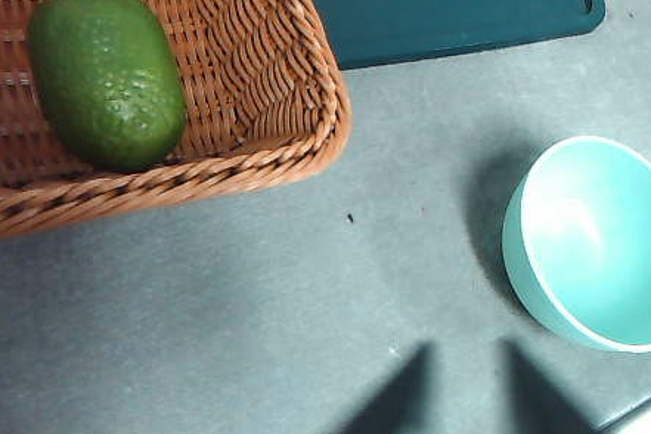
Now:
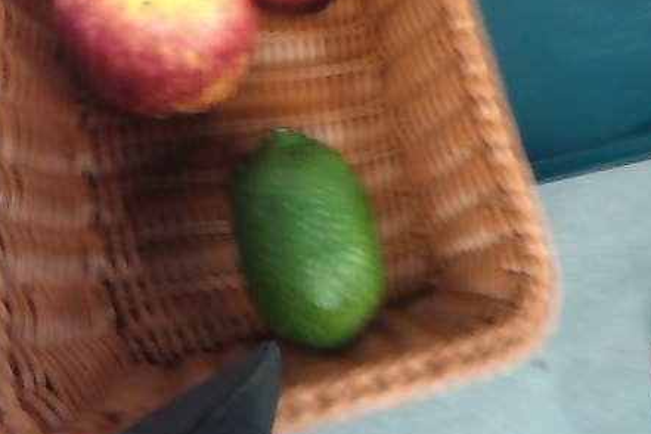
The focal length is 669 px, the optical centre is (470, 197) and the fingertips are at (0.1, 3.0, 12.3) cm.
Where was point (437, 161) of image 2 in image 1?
[242, 25]
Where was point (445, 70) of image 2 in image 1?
out of view
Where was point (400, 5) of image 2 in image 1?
out of view
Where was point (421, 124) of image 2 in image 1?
out of view
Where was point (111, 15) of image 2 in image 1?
out of view
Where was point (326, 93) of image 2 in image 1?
out of view
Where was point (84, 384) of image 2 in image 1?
out of view
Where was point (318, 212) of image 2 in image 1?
[114, 33]
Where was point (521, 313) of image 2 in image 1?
[315, 135]
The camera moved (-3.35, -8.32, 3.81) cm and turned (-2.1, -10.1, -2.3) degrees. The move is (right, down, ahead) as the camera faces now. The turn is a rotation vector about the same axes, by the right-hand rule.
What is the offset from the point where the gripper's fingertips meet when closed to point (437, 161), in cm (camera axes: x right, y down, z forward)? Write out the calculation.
In image 1: (242, 25)
Lens distortion: small
Without the rotation = (242, 25) rotated by (2.1, 10.1, 2.3) degrees = (373, 0)
Disparity in y = 0 − 161 = -161 px
Pixels from centre = 0 − 197 = -197 px
Depth = (focal length × move down − pixels from centre × move ahead) ÷ disparity = (669 × (-8.32) − (-197) × 3.81) ÷ (-161) = (-5566.08 − (-750.57)) ÷ (-161) = -4815.51 ÷ (-161) = 29.9 cm
Right of the camera = (x − centre x) × depth ÷ focal length = (437 − 470) × 29.9 ÷ 669 = -1.5 cm
Down from the camera = (y − centre y) × depth ÷ focal length = (161 − 197) × 29.9 ÷ 669 = -1.6 cm
Offset = (right, down, depth) − fingertips = (-1.5, -1.6, 29.9) − (0.1, 3.0, 12.3) = (-1.6, -4.6, 17.6) cm
Would closing now pinch that exact spot? no
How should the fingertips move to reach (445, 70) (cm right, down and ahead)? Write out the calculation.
In image 1: out of view, so can't triangulate
Depth ≈ 29.6 cm
Right of the camera = (x − centre x) × depth ÷ focal length = (445 − 470) × 29.6 ÷ 669 = -1.1 cm
Down from the camera = (y − centre y) × depth ÷ focal length = (70 − 197) × 29.6 ÷ 669 = -5.6 cm
Offset = (right, down, depth) − fingertips = (-1.1, -5.6, 29.6) − (0.1, 3.0, 12.3) = (-1.2, -8.6, 17.3) cm
Would closing now pinch that exact spot? no
